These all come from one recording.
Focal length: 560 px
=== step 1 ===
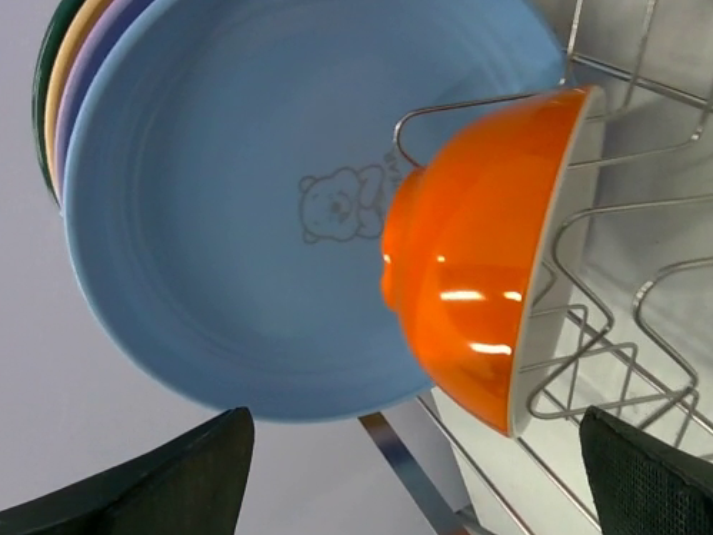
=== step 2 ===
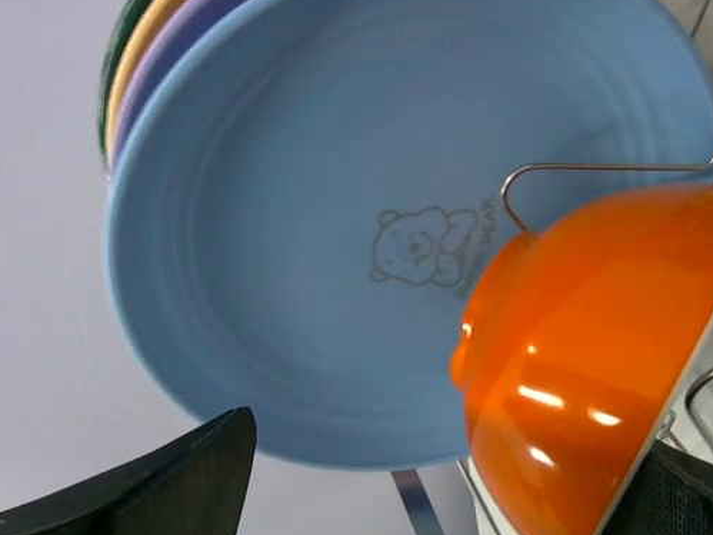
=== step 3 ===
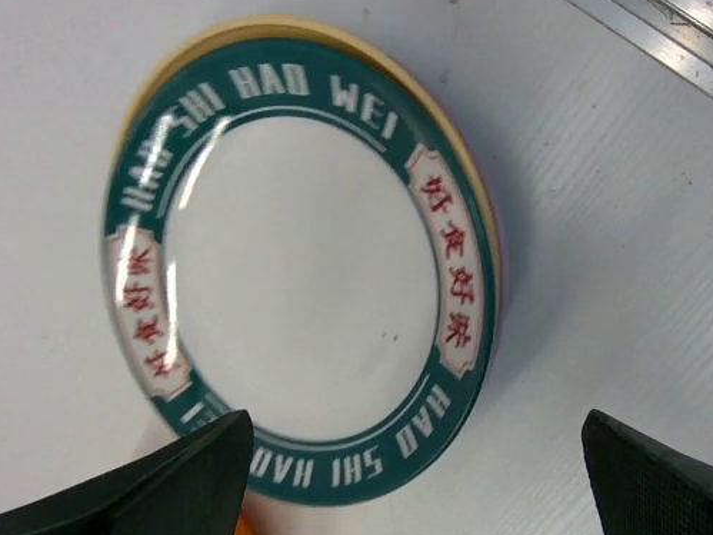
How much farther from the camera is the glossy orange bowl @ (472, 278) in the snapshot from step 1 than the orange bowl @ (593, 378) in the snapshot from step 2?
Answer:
3.3 cm
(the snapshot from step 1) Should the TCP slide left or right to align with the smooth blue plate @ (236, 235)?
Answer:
left
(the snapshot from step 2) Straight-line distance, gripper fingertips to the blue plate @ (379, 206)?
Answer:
7.1 cm
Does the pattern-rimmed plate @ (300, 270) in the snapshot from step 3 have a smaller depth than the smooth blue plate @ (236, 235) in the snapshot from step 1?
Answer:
no
